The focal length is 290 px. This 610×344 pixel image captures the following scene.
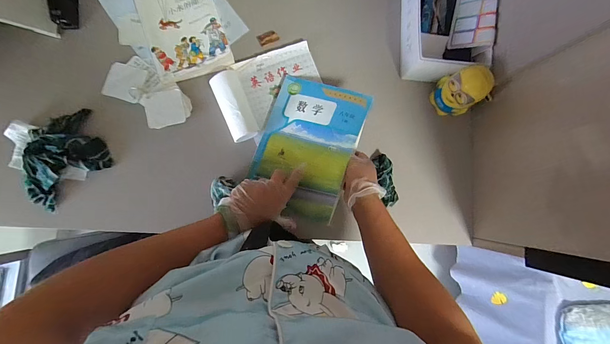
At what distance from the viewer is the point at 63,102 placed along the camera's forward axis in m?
0.537

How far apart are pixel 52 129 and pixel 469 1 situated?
83.1 cm

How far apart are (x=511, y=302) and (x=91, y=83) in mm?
1428

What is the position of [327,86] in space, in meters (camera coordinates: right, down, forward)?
(0.044, -0.165, 0.561)

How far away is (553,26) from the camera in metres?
0.464

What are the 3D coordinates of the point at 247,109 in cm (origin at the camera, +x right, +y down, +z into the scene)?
(-11.2, -12.1, 56.1)

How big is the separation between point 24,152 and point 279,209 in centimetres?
46.1

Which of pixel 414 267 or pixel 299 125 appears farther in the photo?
pixel 299 125

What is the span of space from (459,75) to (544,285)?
32.87 inches

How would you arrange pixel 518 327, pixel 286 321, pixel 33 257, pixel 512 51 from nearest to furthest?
1. pixel 286 321
2. pixel 512 51
3. pixel 33 257
4. pixel 518 327

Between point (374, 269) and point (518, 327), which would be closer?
point (374, 269)

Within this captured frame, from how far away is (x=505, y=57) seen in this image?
543 mm

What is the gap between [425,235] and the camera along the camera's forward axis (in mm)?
708

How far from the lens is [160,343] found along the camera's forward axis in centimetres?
18.5

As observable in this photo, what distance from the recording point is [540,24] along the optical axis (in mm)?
485

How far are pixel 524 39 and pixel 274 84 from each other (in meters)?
0.461

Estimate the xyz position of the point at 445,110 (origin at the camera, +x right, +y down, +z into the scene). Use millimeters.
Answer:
(297, -129, 610)

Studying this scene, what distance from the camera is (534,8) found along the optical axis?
49.5 cm

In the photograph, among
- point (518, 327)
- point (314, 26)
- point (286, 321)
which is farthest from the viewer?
point (518, 327)

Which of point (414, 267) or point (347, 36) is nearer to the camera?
point (414, 267)

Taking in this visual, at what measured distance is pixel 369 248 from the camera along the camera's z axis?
452mm

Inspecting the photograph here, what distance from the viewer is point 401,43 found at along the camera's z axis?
0.633m

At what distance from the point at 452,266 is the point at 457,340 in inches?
45.35
